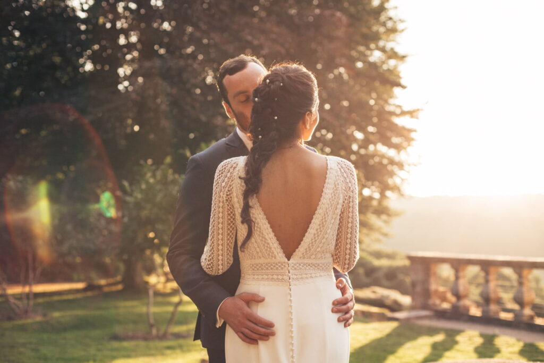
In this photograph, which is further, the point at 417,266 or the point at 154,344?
the point at 417,266

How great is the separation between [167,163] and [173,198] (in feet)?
1.99

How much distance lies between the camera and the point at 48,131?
49.5 feet

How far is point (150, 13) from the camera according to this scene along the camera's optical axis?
1344 cm

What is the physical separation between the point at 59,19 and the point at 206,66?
4.40 m

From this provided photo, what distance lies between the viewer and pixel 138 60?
14930mm

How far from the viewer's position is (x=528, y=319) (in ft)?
27.5

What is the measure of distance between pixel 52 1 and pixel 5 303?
327 inches

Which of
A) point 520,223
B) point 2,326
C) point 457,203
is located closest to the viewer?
point 2,326

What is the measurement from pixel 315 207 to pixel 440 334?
6684 mm

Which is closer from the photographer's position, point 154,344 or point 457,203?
point 154,344

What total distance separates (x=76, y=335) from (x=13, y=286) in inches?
405

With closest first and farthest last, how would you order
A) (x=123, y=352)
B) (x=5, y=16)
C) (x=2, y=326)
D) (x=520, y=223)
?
1. (x=123, y=352)
2. (x=2, y=326)
3. (x=5, y=16)
4. (x=520, y=223)

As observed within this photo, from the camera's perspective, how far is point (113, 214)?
12.1 meters

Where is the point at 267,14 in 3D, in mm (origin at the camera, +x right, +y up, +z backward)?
(-129, 4774, -14734)

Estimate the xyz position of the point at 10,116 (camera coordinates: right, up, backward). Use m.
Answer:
(-6.79, 1.68, -13.41)

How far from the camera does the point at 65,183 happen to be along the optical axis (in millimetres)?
16141

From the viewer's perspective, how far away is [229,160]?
233cm

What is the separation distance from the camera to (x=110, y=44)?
49.2 ft

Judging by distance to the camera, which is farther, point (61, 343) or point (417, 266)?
point (417, 266)

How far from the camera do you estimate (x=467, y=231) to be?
1281 inches

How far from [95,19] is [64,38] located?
3.77 feet

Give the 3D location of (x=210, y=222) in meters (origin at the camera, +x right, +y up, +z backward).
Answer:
(-0.28, -0.19, -2.36)
